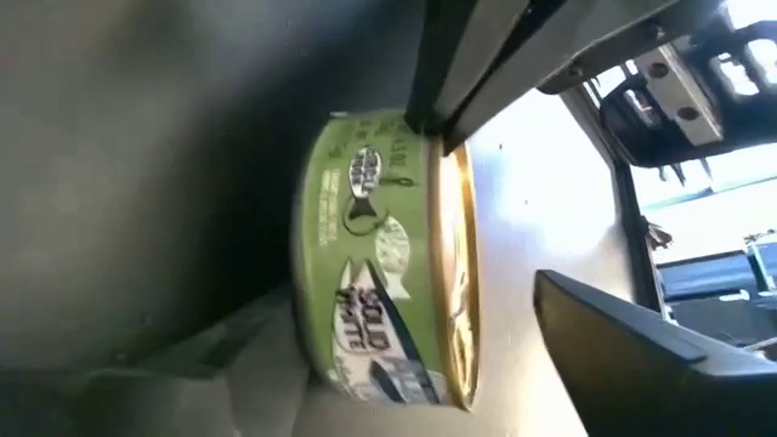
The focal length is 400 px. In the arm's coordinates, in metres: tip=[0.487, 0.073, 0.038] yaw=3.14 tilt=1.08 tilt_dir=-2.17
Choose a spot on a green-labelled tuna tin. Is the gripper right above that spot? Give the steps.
Green-labelled tuna tin: pixel (384, 214)
Where the gripper would land: (334, 311)
Gap right in the picture ≈ -0.031 m (as if seen from straight overhead; perspective puts the point's pixel right of the landing spot)
Gap up in the picture ≈ 0.006 m
Picture right, in the arm's axes = (cos(yaw), sin(yaw)) = (cos(3.14), sin(3.14)) = (-1.000, 0.002)
Picture up, in the arm's axes = (-sin(yaw), cos(yaw)) = (-0.002, -1.000)
Move = gap right × picture right + gap up × picture up = -0.031 × (-1.000, 0.002) + 0.006 × (-0.002, -1.000) = (0.031, -0.006) m
New position = tip + move = (0.487, 0.073) + (0.031, -0.006) = (0.518, 0.067) m
Length of the move = √(0.031² + (-0.006)²) = 0.032 m
Lined up (within 0.02 m)? 0.032 ≥ 0.02, so no
